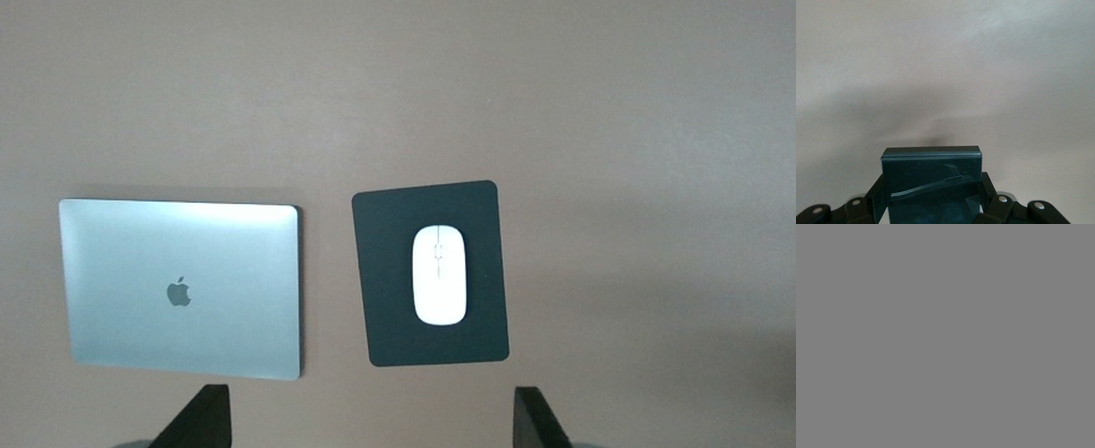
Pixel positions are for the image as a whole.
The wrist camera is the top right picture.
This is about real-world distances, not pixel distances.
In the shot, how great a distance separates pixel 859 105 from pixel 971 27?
13.9cm

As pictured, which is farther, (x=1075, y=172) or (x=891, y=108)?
(x=1075, y=172)

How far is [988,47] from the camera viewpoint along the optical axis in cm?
18.1

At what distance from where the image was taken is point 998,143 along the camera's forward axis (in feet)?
0.680

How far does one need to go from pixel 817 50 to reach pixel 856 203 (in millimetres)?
153

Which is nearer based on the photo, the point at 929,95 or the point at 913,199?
the point at 913,199

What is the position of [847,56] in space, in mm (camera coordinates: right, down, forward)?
(-98, -56, 178)

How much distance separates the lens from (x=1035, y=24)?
0.177m

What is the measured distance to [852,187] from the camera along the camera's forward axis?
214 mm

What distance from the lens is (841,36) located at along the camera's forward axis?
0.569 ft

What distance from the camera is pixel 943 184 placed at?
0.423 ft

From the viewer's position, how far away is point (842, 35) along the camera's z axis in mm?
173

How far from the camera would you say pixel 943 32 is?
0.176 meters

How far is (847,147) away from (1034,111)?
211 millimetres

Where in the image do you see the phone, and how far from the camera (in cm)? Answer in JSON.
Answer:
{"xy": [932, 179], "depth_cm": 12.8}

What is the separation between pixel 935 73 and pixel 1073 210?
25.1 cm

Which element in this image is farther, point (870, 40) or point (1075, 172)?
point (1075, 172)

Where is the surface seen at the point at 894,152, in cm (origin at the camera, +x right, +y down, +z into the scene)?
(-3.7, 2.8, 12.7)
